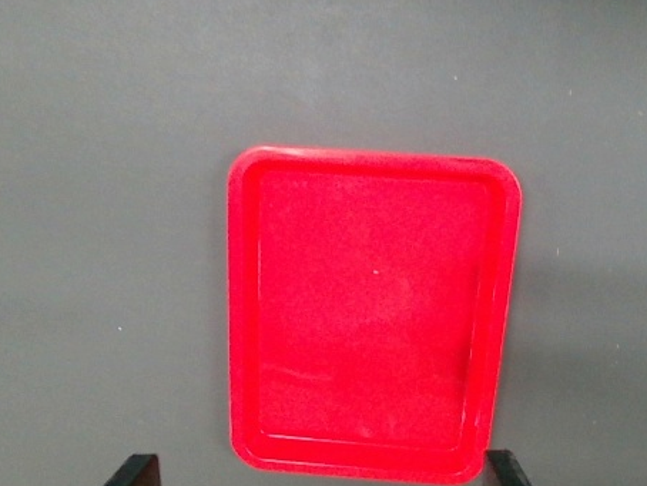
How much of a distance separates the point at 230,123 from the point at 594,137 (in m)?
0.335

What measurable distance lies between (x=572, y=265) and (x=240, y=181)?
0.323 meters

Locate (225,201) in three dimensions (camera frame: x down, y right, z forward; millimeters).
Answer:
(-39, -93, 546)

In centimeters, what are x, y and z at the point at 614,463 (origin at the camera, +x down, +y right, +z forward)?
(23.1, 30.6, 54.4)

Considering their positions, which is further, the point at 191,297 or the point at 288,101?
the point at 191,297

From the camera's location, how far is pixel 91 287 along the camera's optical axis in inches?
22.94

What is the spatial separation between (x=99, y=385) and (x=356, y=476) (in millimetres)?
295

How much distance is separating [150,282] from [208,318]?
6.9 centimetres

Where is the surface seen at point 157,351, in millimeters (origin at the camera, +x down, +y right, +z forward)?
(115, -174, 587)

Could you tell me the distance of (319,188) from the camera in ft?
1.738

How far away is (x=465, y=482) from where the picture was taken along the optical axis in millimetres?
543

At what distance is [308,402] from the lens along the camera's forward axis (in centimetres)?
57.4

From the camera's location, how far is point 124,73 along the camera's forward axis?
21.07 inches

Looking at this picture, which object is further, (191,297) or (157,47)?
(191,297)

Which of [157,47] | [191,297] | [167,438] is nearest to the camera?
[157,47]

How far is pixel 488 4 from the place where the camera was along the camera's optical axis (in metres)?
0.482

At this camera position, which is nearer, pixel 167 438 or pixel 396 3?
pixel 396 3

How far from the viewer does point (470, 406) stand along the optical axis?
0.544 metres

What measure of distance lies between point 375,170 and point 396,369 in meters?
0.202

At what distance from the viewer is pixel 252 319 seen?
1.834ft

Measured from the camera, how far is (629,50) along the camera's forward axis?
47.2 centimetres

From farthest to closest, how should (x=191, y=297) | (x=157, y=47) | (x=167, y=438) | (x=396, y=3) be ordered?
(x=167, y=438), (x=191, y=297), (x=157, y=47), (x=396, y=3)

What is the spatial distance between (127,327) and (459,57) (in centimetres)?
42.2
